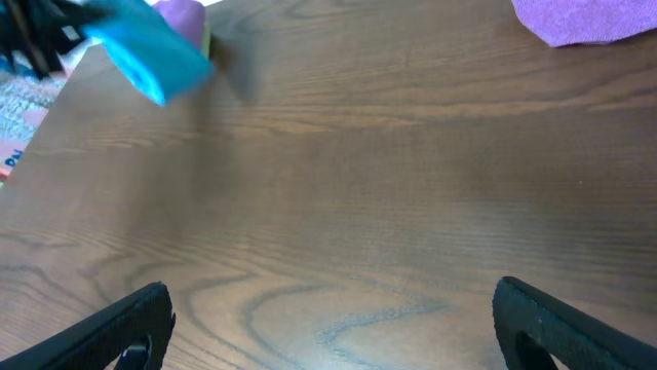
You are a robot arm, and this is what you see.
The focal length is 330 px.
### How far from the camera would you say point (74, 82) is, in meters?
0.863 meters.

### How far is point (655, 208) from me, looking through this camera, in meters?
0.238 meters.

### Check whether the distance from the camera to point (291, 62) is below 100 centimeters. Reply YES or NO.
YES.

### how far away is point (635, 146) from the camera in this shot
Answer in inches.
10.2 inches.

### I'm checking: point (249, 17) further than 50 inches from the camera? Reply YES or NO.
NO.

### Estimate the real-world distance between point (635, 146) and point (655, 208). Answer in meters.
0.052 meters.

